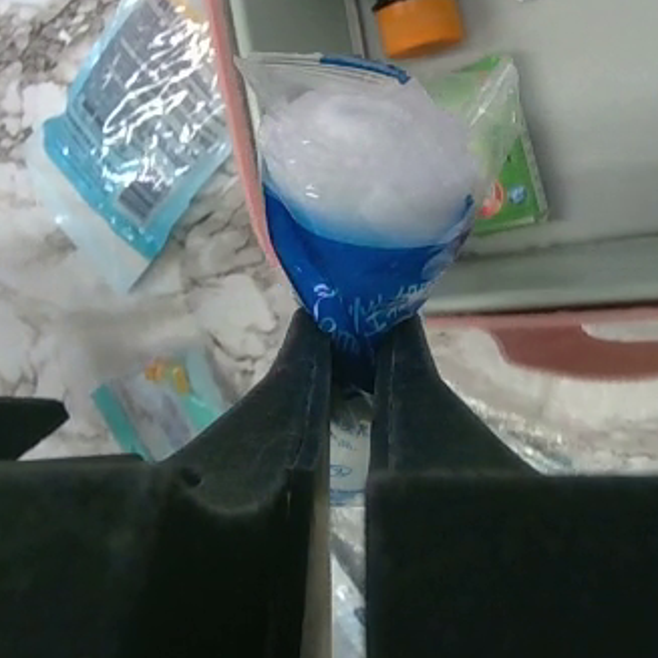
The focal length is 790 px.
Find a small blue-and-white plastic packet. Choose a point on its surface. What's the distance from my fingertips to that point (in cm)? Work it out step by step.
Where the fingertips would meet: at (367, 328), depth ≈ 14.9 cm
Small blue-and-white plastic packet: at (379, 174), depth ≈ 11.3 cm
Ahead = object depth - fingertip depth = 11.3 - 14.9 = -3.6 cm
Right of the fingertips ≈ 0.3 cm
Down from the fingertips ≈ -2.7 cm
Straight-line distance = √(ahead² + right² + down²) = √((-3.6)² + 0.3² + (-2.7)²) = 4.5 cm
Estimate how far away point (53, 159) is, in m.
0.380
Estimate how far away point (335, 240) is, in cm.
11.6
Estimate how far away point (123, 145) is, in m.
0.361
